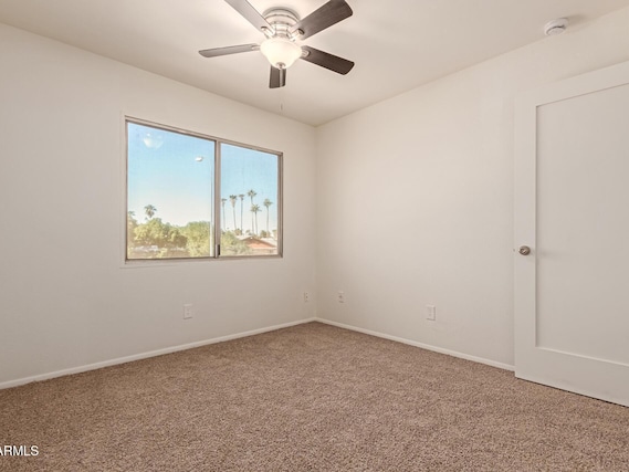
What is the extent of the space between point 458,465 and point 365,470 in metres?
0.40

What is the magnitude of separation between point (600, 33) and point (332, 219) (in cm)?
273

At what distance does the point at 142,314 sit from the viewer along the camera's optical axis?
115 inches

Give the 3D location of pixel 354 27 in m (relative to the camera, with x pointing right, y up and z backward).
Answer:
(0.27, 1.41, -2.37)

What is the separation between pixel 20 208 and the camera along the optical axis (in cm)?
239

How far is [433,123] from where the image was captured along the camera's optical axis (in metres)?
3.15

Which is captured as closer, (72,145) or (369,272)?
(72,145)

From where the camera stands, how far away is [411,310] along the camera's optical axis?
3324 mm

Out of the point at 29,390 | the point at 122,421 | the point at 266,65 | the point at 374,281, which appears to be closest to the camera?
the point at 122,421

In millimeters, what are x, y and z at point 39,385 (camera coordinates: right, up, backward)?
(-1849, -1002, -2355)

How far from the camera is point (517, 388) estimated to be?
90.8 inches

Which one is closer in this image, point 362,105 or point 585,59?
point 585,59

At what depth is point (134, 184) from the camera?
118 inches

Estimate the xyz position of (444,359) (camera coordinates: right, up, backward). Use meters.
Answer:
(1.07, -1.02, -2.89)

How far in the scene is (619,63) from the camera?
6.97 ft

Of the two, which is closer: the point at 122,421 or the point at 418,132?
the point at 122,421

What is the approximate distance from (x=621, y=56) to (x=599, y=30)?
234mm

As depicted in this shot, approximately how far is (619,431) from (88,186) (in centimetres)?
365

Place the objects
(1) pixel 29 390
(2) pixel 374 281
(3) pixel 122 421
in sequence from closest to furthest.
(3) pixel 122 421
(1) pixel 29 390
(2) pixel 374 281

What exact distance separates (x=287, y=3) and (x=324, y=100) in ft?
4.73

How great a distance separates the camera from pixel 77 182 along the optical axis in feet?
8.60

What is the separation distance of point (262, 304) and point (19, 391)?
2.05m

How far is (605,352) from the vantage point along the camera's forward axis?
215 cm
